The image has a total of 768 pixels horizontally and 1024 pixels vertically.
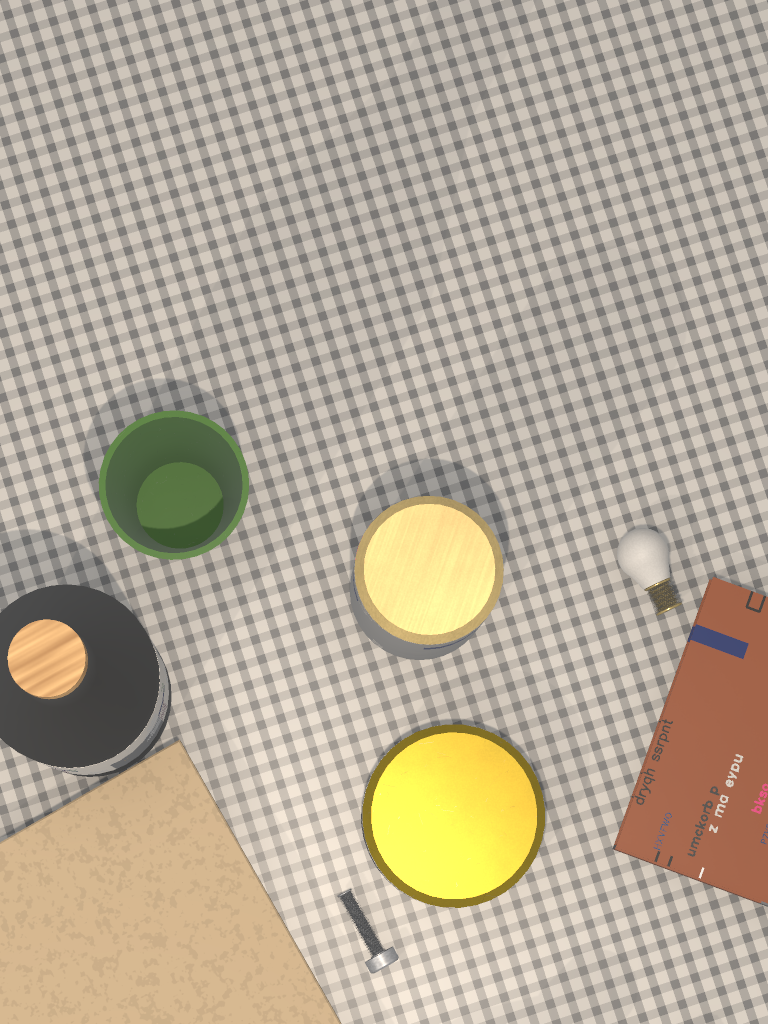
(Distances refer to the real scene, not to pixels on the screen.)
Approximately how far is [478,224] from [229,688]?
0.830ft

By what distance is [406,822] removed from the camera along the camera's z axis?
5.189 feet

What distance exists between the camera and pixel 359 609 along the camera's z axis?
5.098ft

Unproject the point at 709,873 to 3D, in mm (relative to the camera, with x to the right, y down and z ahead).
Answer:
(153, 169, 1604)

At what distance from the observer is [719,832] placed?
1.606 metres

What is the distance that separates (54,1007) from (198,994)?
6.7cm

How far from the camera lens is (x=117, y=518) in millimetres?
1548

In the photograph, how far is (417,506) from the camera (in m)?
1.509

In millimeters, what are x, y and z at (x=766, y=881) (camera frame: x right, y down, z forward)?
(179, 173, 1604)

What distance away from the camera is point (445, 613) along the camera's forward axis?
1.505 meters

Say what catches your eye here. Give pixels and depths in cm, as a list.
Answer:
- cup (173, 485): 162.6 cm
- can (453, 816): 158.2 cm

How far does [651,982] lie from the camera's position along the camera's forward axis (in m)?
1.612

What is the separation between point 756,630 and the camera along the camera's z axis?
63.62 inches

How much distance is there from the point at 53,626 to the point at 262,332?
1.151 ft

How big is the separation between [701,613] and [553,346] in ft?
0.482
